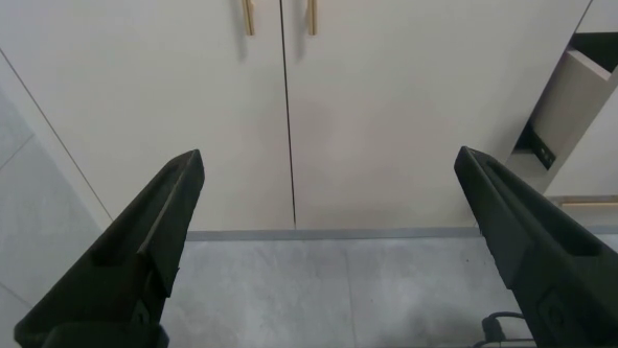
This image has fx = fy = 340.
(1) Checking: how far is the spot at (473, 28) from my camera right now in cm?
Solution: ~46 cm
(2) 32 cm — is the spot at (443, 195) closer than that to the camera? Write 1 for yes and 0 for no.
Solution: 0
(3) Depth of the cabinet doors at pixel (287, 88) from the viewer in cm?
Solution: ~52 cm
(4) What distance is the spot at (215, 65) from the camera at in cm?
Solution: ~49 cm
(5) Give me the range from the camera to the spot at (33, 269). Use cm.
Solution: ~59 cm
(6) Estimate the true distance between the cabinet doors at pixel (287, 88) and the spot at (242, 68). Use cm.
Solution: ~7 cm
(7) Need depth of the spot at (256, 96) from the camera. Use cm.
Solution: ~53 cm
